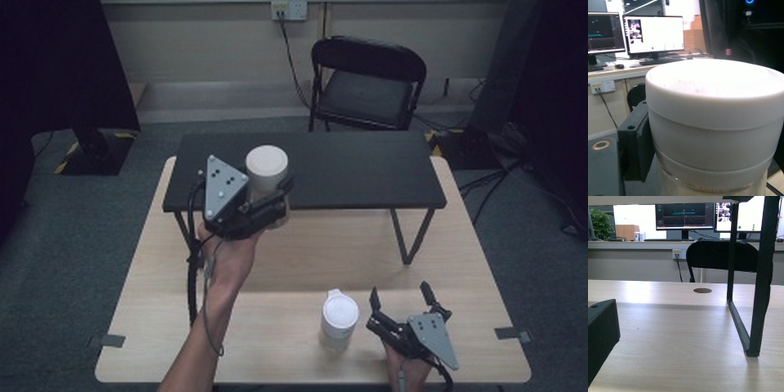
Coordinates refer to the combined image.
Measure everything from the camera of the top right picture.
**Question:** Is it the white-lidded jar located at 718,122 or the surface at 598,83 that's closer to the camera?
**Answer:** That would be the white-lidded jar located at 718,122.

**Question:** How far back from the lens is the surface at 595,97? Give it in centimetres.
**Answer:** Maybe 140.6 centimetres.

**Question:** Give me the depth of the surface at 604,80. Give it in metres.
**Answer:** Roughly 1.394 metres.

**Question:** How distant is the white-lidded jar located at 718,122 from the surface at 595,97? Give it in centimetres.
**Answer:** Straight line: 152.6 centimetres.

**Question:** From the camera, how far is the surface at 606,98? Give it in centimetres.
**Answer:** 144.6 centimetres or so.

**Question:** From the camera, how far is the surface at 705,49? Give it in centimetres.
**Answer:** Somewhere near 213.8 centimetres.

